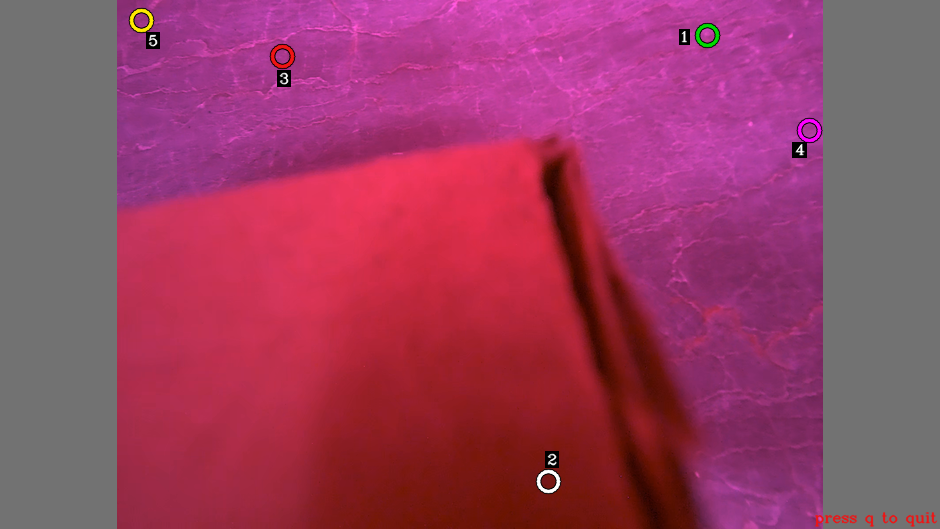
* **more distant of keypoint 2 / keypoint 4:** keypoint 4
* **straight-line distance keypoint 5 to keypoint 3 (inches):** 5.0
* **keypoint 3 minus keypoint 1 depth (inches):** 1.7
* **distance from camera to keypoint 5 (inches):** 9.2
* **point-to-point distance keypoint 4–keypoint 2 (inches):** 8.4
